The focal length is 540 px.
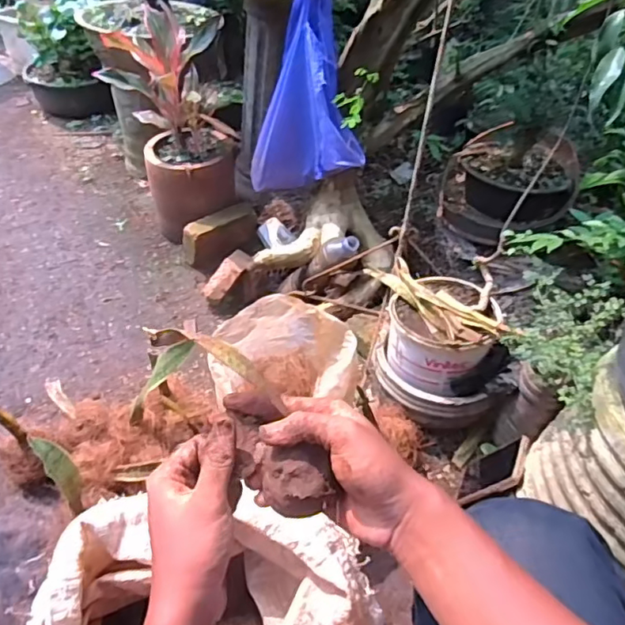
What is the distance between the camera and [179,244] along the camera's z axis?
1.397 m

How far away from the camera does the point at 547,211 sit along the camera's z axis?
129.4 centimetres

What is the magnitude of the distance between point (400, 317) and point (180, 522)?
0.665 metres

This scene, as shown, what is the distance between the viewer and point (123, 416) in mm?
913

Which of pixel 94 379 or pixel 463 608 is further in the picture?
pixel 94 379

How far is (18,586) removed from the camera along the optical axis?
782mm

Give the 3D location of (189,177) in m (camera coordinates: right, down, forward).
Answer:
(-0.294, -0.321, 1.256)

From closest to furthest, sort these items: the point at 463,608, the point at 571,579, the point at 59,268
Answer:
the point at 463,608, the point at 571,579, the point at 59,268

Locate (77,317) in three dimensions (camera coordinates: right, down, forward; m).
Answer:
(-0.533, 0.011, 1.189)

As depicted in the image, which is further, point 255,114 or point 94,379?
point 255,114

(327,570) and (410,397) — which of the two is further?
(410,397)

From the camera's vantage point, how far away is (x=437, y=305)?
95.5 centimetres

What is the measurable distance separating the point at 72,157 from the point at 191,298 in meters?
0.847

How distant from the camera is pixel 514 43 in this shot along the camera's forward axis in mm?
994

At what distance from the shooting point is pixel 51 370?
1074mm

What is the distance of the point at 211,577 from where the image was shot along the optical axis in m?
0.367

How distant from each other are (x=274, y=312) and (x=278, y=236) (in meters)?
0.649

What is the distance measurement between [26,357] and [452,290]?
0.866m

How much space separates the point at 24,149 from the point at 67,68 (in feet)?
1.164

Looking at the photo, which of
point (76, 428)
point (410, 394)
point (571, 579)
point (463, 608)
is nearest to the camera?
point (463, 608)

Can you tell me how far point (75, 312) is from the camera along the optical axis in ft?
3.940

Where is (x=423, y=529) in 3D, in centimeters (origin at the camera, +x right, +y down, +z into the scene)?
(7.4, 14.7, 38.7)

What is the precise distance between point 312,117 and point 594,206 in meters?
0.883
